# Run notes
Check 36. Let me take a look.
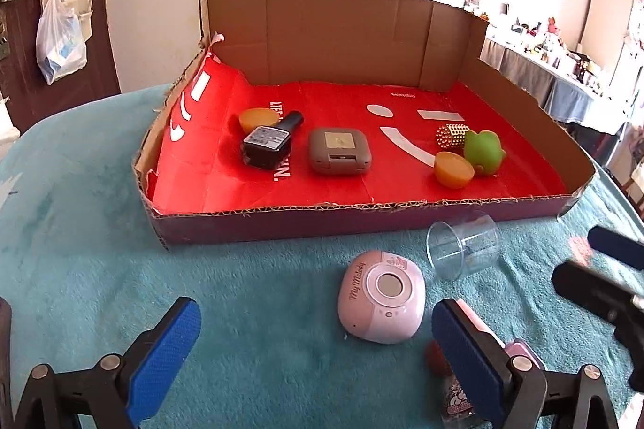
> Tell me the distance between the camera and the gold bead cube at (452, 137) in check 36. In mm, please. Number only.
255
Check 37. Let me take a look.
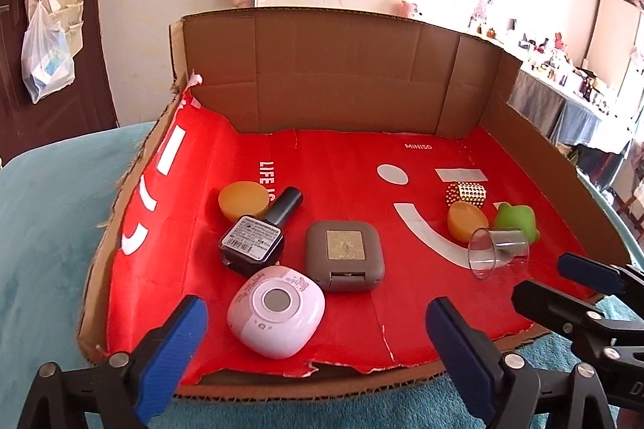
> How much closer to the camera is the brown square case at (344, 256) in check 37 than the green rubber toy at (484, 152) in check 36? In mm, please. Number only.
57
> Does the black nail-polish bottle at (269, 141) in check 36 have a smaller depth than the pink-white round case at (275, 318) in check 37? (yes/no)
No.
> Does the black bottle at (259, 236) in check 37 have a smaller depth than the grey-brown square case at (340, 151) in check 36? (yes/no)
Yes.
